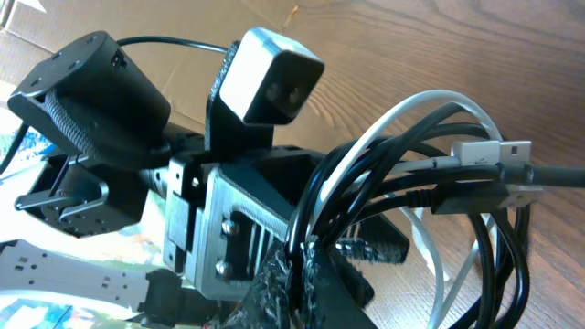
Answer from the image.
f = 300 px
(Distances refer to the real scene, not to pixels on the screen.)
Now find how far pixel [350, 115] is from pixel [148, 102]. No need to be exact. Say it as you would aloud.
Thirty-seven centimetres
Determine whether pixel [350, 115] is positioned at a distance of less than 20 centimetres from the camera. Reply YES or NO.
NO
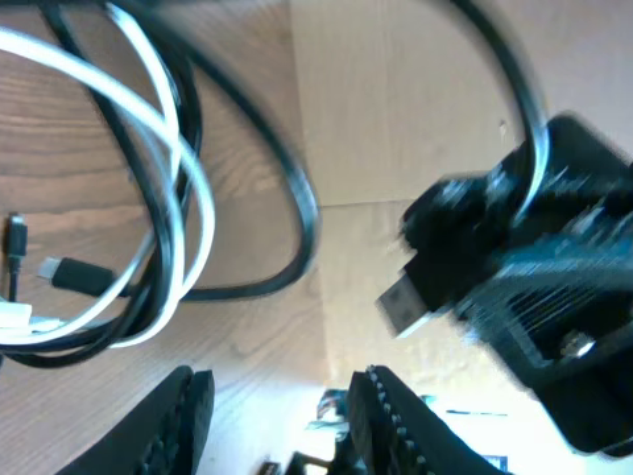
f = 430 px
Now find how far pixel [236, 251] is from pixel [447, 79]. No need to be exact. Say it as you would aloud.
Forty-nine centimetres
Determine whether pixel [587, 388] is positioned at a distance of less than 30 centimetres from the camera. Reply YES or NO.
YES
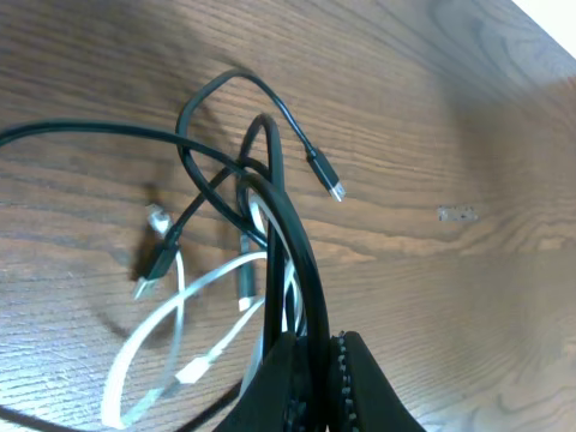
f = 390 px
Now find how far pixel [51, 295] is from pixel [550, 53]. No need to be exact. Say it as you would aloud.
Seventy-five centimetres
Determine whether pixel [550, 53] is positioned at a distance of less than 40 centimetres from the camera. Reply YES or NO.
NO
